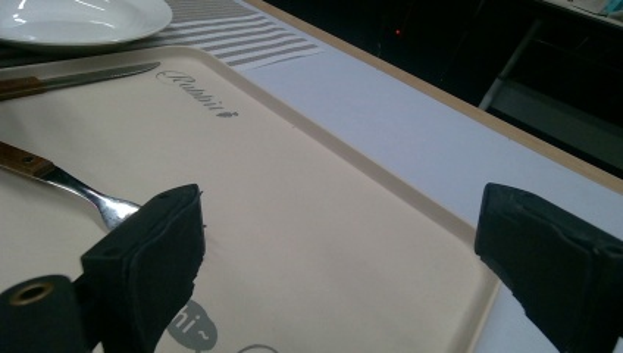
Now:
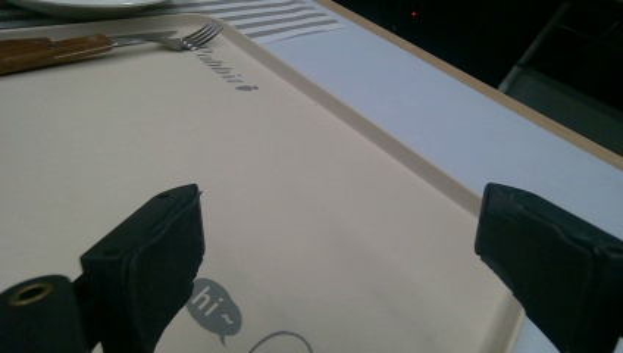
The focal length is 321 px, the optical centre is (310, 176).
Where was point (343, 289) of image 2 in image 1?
[316, 301]
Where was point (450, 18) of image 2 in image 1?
[432, 36]
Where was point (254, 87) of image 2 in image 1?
[235, 113]
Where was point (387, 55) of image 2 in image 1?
[364, 76]
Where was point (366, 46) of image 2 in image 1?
[344, 68]
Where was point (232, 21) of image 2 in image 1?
[214, 50]
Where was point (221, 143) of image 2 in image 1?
[201, 167]
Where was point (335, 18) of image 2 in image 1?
[314, 42]
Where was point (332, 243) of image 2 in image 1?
[307, 258]
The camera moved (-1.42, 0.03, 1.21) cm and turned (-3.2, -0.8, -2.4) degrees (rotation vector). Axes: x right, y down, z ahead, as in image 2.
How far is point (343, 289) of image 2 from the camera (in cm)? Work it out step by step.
Same point in image 1: (316, 301)
Lens distortion: small
Corrected for the turn = (316, 301) rotated by (3.2, 0.8, 2.4) degrees = (316, 281)
Disparity in x = 316 - 343 = -27 px
Pixels from centre = 316 - 310 = 6 px
Depth = (focal length * move right - pixels from centre * move ahead) / disparity = (321 * (-1.42) - 6 * 1.21) / (-27) = (-455.82 - 7.26) / (-27) = -463.08 / (-27) = 17.2 cm
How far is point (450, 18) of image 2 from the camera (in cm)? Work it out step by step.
Same point in image 1: (432, 36)
Lens distortion: small
Corrected for the turn = (432, 36) rotated by (3.2, 0.8, 2.4) degrees = (447, 19)
Disparity in x = 447 - 450 = -3 px, too small to triangulate
Depth by eye: about 159.7 cm
